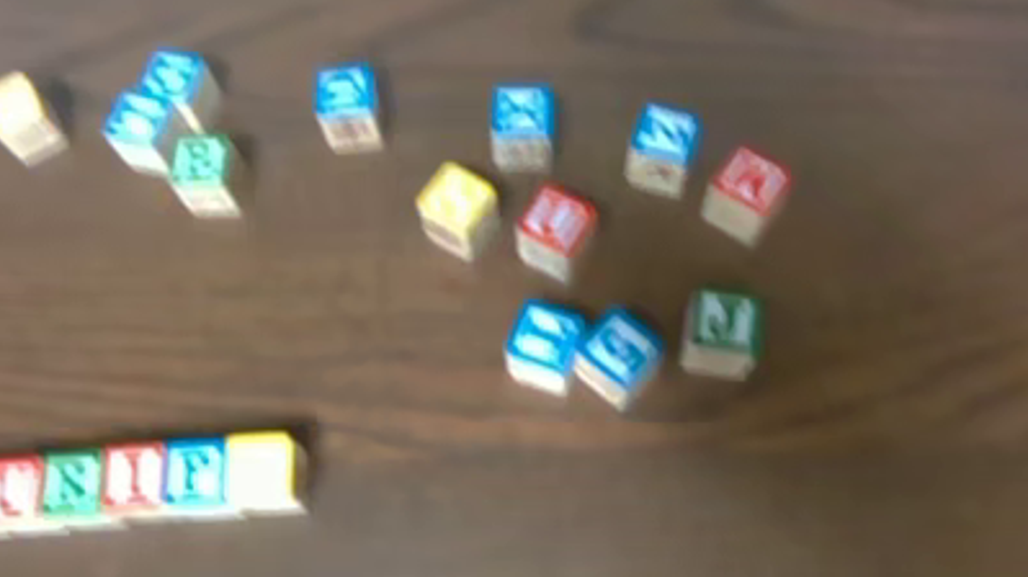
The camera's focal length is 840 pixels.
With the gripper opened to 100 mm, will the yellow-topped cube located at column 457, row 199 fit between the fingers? yes
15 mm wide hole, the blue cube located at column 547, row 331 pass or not no
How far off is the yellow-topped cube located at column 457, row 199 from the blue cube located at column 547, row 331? approximately 85 mm
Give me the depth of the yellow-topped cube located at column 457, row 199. approximately 424 mm
